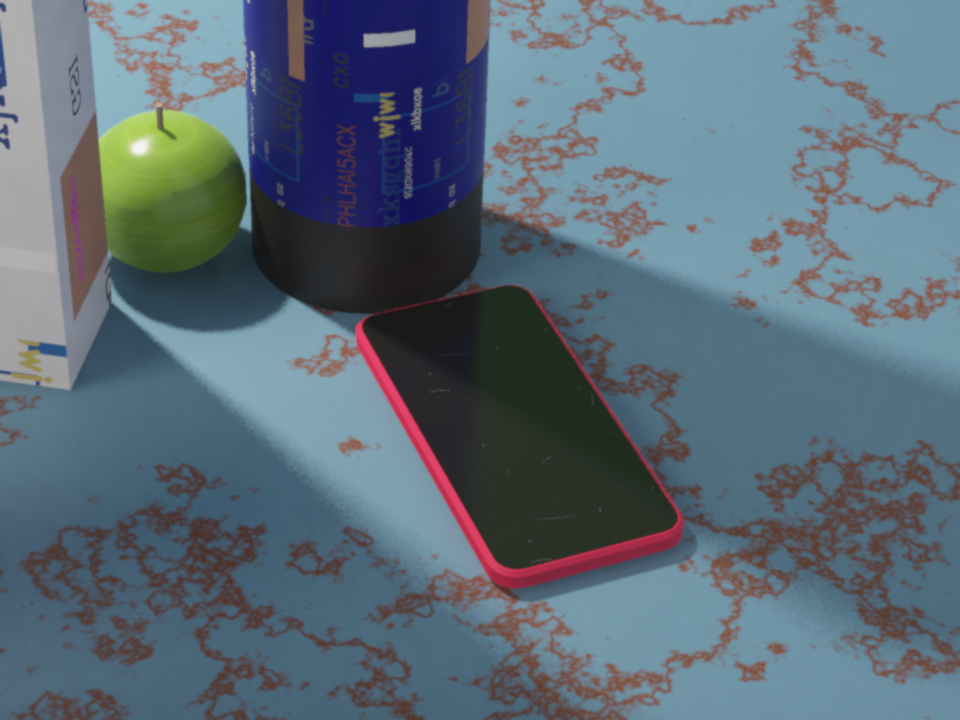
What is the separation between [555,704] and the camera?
2.476ft

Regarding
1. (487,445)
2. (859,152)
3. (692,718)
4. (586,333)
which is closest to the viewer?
(692,718)

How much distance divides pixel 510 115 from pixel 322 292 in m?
0.150

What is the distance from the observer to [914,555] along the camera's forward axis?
81.1cm

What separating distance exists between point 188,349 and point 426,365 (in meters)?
0.088

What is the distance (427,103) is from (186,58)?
21.4 centimetres

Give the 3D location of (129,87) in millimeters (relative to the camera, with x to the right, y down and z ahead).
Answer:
(-146, -113, 1013)

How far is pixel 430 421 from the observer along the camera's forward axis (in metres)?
0.843

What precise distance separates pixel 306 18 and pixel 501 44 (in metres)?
0.234

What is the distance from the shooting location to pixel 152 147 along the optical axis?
2.899 feet

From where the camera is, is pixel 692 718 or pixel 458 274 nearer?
pixel 692 718

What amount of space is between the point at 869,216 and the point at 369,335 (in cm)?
21.5

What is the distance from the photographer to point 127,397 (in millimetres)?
861

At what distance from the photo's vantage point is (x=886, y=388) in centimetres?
87.8

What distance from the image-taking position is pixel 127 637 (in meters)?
0.771

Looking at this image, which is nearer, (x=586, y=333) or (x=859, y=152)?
(x=586, y=333)

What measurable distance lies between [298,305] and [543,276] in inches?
3.70

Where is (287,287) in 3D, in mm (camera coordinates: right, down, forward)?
(-72, -27, 907)

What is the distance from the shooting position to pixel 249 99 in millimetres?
878

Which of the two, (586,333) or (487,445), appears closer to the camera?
(487,445)

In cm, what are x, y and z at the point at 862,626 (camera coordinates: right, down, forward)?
(12.3, 8.6, 78.5)

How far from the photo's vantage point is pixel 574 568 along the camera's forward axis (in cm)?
79.5

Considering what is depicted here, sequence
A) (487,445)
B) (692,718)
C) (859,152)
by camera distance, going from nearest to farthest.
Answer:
1. (692,718)
2. (487,445)
3. (859,152)
